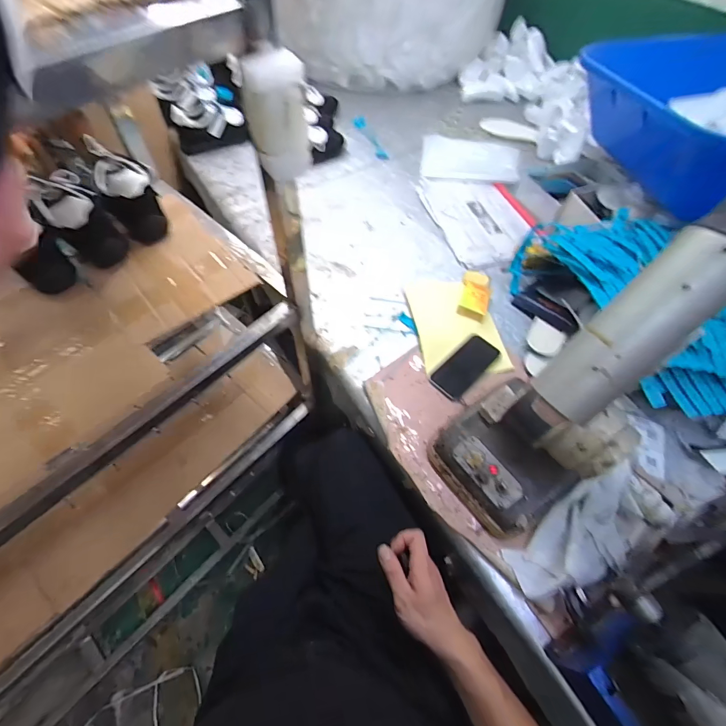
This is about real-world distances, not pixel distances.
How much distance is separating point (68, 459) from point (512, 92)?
1.598m

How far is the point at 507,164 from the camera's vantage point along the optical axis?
1047mm

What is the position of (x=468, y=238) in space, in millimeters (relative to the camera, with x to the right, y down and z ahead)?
(260, -307, 923)

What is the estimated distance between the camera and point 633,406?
2.119 ft

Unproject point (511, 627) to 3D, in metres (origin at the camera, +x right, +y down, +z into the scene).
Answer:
(0.210, 0.376, 0.533)

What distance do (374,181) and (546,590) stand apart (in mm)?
968

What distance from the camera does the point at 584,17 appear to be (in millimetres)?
1163

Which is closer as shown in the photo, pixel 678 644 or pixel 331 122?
pixel 678 644

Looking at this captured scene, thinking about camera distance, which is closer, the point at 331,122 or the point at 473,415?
the point at 473,415

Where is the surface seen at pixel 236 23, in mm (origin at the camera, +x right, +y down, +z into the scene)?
(-100, -268, 296)

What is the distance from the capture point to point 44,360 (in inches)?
20.78

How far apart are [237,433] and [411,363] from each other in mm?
443

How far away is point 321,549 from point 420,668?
22.7cm

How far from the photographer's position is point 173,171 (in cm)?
112.1

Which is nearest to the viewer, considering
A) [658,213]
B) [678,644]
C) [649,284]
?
[649,284]

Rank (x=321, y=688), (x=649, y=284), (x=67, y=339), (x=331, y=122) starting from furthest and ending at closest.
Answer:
1. (x=331, y=122)
2. (x=67, y=339)
3. (x=321, y=688)
4. (x=649, y=284)

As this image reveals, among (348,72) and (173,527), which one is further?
(348,72)

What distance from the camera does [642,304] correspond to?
0.283 metres

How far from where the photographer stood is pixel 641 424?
65.9 centimetres

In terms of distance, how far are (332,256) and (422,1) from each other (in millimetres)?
803

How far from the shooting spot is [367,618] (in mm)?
510

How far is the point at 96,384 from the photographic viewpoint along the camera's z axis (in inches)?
20.37

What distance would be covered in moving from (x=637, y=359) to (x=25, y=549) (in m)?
1.029
